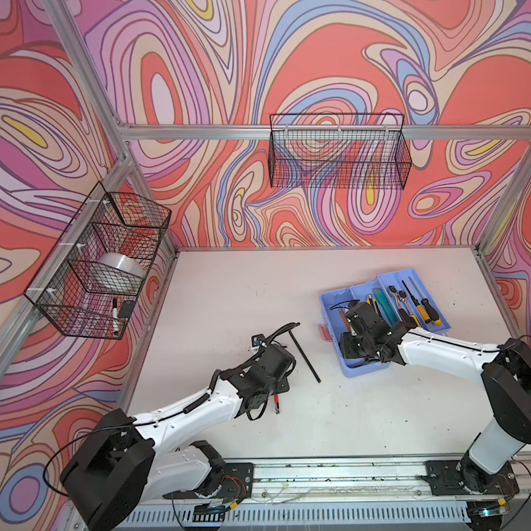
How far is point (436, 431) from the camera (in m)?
0.827
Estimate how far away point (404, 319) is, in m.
0.891
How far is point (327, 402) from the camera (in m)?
0.863
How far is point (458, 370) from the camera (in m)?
0.542
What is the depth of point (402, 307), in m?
0.935
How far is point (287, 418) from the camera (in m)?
0.840
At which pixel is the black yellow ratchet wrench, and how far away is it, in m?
(403, 295), 0.949 m
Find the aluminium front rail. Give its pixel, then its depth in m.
(271, 480), 0.761 m
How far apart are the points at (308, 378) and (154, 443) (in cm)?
53.0
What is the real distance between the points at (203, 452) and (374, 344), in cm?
41.1
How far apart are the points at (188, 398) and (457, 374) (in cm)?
44.8
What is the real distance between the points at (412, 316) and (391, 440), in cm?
32.8
